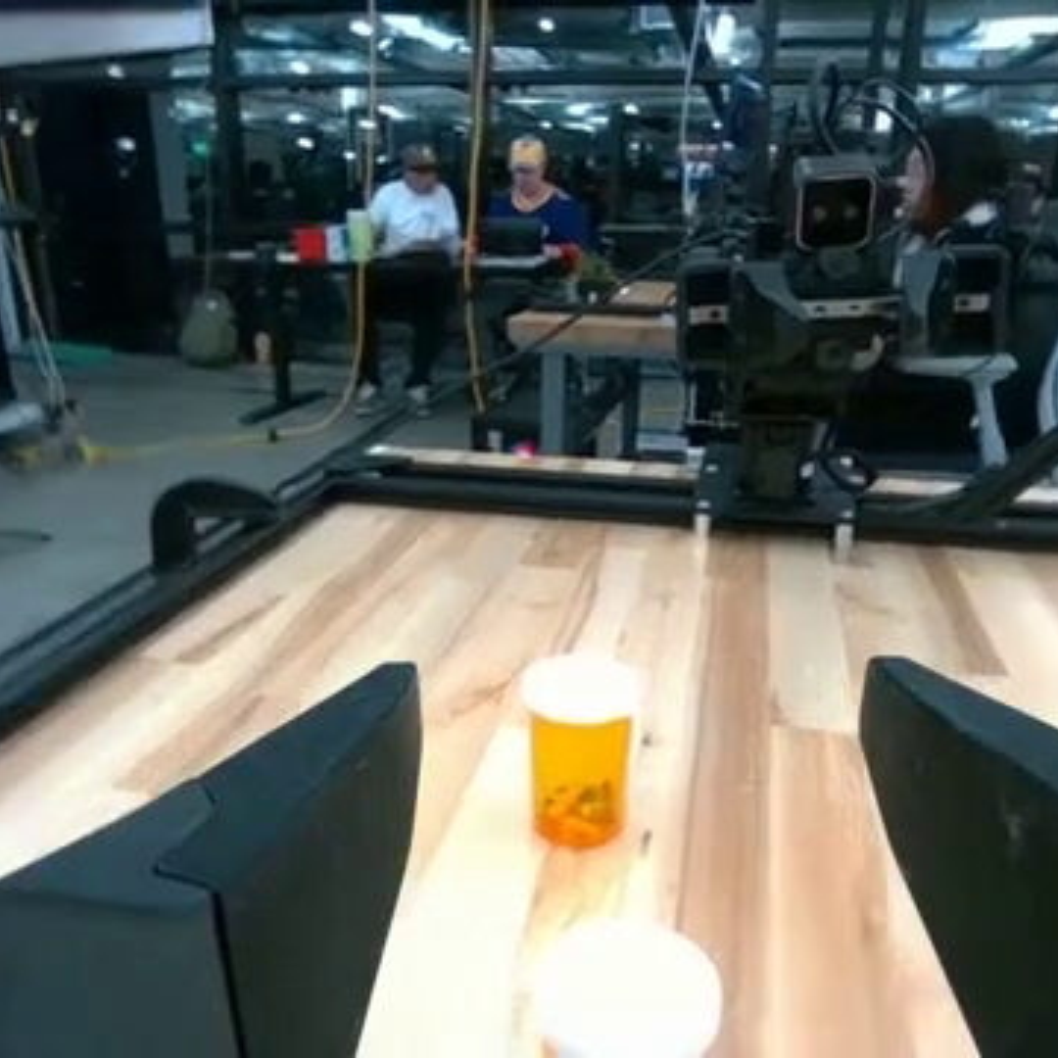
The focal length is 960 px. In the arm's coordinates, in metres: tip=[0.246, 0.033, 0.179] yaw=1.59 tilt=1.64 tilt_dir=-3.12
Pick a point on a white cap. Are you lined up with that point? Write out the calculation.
White cap: at (627, 983)
Going straight down, the gripper lands: below the picture
Error right in the picture ≈ 0.008 m
Error up in the picture ≈ 0.093 m
Picture right, in the arm's axes = (cos(yaw), sin(yaw)) = (cos(1.59), sin(1.59)) = (-0.019, 1.000)
Picture up, in the arm's axes = (-sin(yaw), cos(yaw)) = (-1.000, -0.019)
Move = error right × picture right + error up × picture up = 0.008 × (-0.019, 1.000) + 0.093 × (-1.000, -0.019) = (-0.093, 0.006) m
Goal = tip + move = (0.246, 0.033) + (-0.093, 0.006) = (0.153, 0.039) m
Distance to move = √((-0.093)² + 0.006²) = 0.093 m
Lined up (within 0.02 m)? 0.093 ≥ 0.02, so no
